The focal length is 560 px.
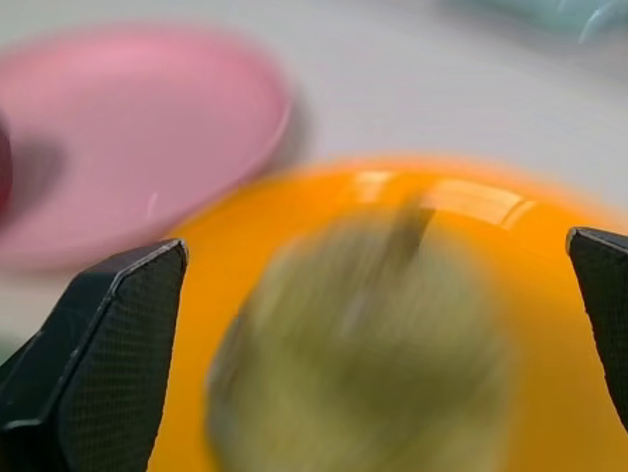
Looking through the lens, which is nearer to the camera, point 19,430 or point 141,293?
point 19,430

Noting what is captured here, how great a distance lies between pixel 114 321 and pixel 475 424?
0.343ft

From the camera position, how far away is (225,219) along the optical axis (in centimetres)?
20.8

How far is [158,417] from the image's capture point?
0.086 metres

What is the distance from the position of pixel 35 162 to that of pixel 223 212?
11.8cm

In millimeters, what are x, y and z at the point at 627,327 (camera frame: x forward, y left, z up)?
(82, -47, -14)

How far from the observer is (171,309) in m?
0.093

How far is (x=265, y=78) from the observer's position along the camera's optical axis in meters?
0.289

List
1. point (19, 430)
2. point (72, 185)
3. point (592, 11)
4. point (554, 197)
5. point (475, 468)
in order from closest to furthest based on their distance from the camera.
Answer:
point (19, 430) < point (475, 468) < point (554, 197) < point (72, 185) < point (592, 11)

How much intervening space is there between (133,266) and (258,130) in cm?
19.3

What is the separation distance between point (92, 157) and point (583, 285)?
238mm

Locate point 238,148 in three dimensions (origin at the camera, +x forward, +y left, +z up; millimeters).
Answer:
(260, 35, 41)

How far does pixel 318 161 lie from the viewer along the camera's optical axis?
0.258 metres

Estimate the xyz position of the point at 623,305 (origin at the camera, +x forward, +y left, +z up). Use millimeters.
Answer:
(83, -47, -10)

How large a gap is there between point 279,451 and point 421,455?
0.036 metres

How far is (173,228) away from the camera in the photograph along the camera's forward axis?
0.677 ft

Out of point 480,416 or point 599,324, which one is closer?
point 599,324

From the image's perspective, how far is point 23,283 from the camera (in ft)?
0.691

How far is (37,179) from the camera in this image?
10.09 inches

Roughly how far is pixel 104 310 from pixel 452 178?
0.168 m

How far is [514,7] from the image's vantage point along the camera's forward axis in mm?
369

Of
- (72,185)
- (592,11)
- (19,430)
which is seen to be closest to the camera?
(19,430)

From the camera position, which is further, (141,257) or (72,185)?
(72,185)
